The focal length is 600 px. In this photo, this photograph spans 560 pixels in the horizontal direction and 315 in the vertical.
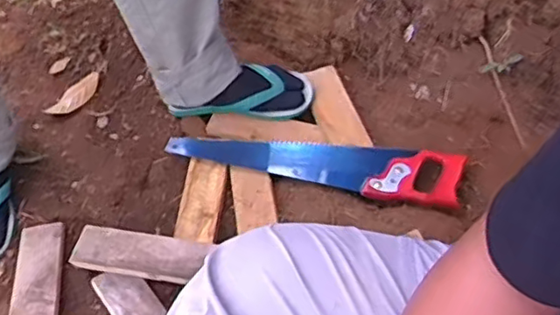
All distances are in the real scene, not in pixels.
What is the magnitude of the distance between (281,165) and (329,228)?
11.98 inches

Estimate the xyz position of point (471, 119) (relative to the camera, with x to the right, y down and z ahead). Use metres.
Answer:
(0.291, -0.058, 0.909)

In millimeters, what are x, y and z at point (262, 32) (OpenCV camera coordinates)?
(-33, -226, 1083)

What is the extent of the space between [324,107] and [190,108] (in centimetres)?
23.0

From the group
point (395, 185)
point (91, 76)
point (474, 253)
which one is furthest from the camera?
point (91, 76)

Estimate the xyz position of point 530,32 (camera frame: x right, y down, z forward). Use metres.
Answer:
(0.369, -0.183, 0.879)

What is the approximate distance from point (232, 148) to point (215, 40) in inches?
6.81

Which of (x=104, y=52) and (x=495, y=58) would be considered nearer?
(x=495, y=58)

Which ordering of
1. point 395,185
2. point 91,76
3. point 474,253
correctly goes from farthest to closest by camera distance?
1. point 91,76
2. point 395,185
3. point 474,253

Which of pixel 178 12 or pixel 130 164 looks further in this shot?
pixel 130 164

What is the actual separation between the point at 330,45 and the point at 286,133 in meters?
0.174

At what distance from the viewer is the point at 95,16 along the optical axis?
1.231 meters

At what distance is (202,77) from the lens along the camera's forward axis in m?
0.958

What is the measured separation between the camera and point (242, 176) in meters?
0.933

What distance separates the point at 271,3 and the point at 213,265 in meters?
0.557

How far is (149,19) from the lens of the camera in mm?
880

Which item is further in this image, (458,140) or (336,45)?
(336,45)

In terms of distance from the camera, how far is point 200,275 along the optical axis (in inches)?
25.40

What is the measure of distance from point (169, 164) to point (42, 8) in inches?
21.05

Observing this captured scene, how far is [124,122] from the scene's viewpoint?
42.50 inches

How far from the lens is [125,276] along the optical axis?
854 millimetres

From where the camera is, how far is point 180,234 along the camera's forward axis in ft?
2.979

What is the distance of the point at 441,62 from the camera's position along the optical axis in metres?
0.942
